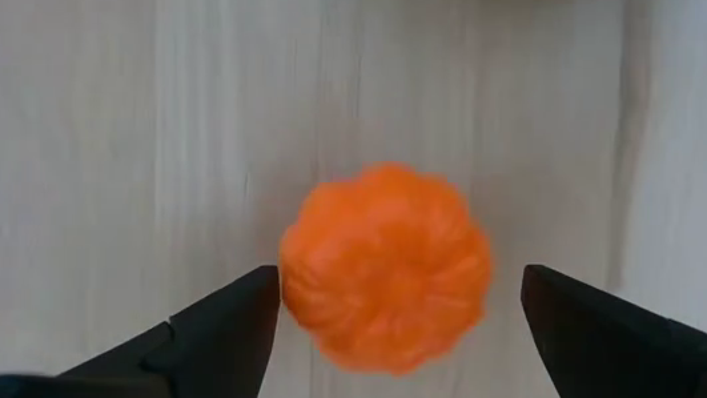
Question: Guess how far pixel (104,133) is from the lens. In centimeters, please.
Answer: 12.5 cm.

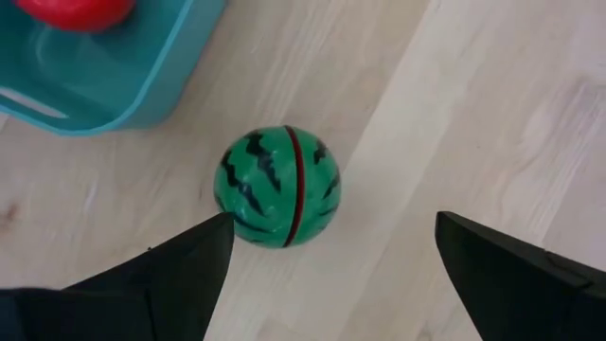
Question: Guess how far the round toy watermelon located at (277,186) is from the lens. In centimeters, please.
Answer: 12.7 cm.

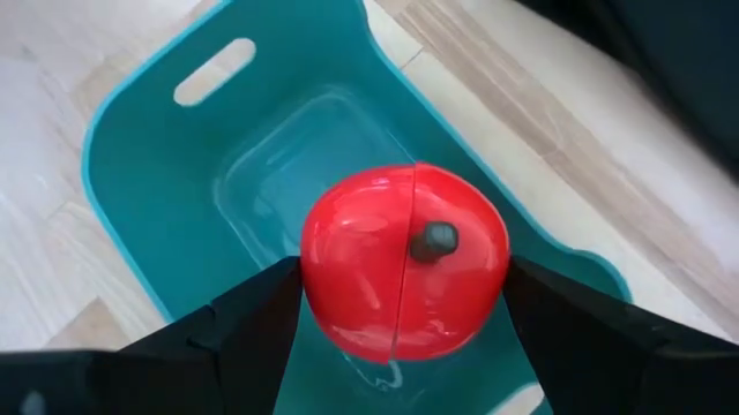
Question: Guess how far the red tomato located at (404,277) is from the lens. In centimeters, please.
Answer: 8.8 cm.

